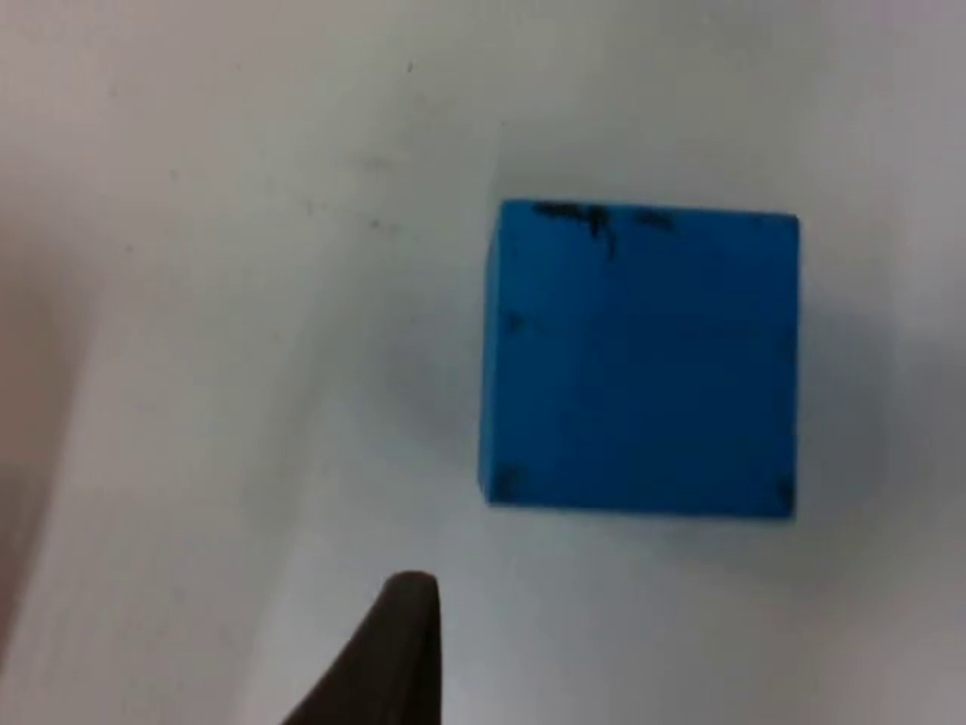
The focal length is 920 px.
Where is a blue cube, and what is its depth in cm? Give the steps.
Position in the image: (642, 361)
Opposite edges: (635, 513), (649, 207)
Apparent size = √((649 - 635)² + (513 - 207)²) = 306 px
Physical size ≈ 5.1 cm
Distance from the camera = focal length × physical size / apparent size = 920 × 5.1 / 306 = 15.3 cm
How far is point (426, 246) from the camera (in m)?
0.206
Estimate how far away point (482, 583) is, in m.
0.200
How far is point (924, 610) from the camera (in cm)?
20.4
